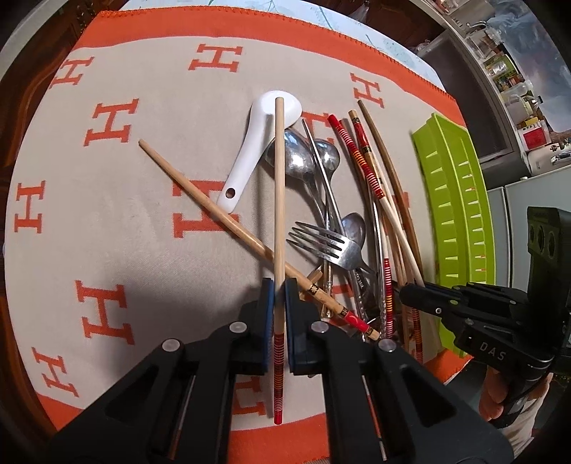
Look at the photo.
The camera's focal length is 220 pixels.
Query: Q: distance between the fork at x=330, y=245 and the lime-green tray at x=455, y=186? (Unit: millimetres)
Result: They're about 167 millimetres apart.
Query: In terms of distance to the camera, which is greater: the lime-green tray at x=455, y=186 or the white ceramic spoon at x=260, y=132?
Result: The lime-green tray sits farther back.
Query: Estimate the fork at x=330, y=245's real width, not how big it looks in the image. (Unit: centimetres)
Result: Looks like 2.1 centimetres.
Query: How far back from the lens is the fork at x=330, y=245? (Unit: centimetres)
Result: Maybe 15.4 centimetres.
